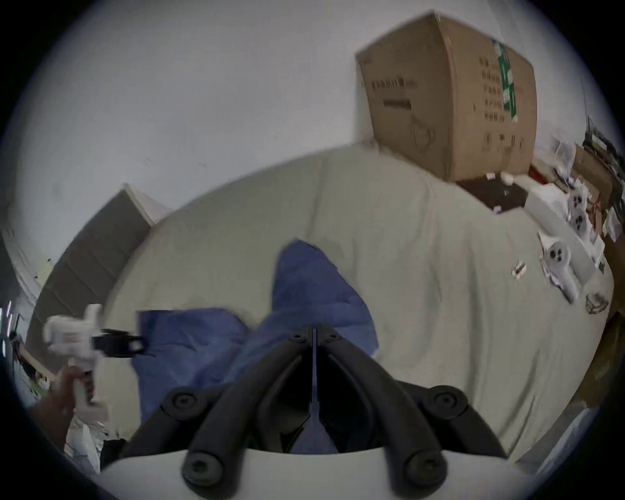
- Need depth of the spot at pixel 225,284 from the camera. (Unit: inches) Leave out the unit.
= 13.2
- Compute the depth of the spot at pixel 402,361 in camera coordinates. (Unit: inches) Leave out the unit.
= 6.9
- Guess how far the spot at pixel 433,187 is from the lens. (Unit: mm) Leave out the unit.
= 387
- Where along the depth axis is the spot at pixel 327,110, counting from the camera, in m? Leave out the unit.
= 0.742
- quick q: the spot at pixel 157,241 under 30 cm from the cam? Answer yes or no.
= no
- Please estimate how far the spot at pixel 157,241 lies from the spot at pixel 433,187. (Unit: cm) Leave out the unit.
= 101.6
